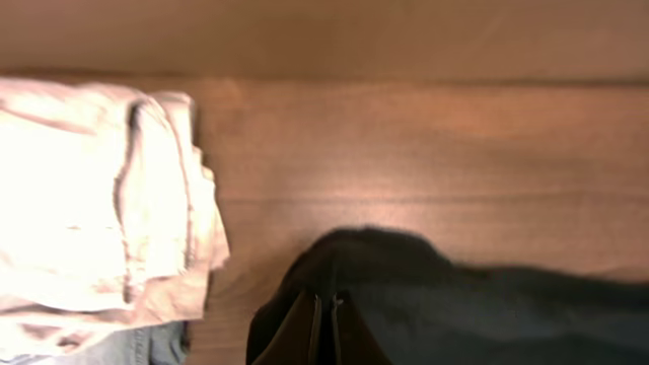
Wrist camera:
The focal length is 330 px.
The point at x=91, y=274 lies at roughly 32.0 cm from the camera.
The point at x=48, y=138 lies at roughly 32.0 cm from the camera.
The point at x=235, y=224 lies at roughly 40.0 cm from the camera.
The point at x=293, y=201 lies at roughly 41.2 cm from the camera.
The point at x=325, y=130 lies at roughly 43.5 cm from the camera.
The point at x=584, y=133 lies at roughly 46.1 cm from the camera.
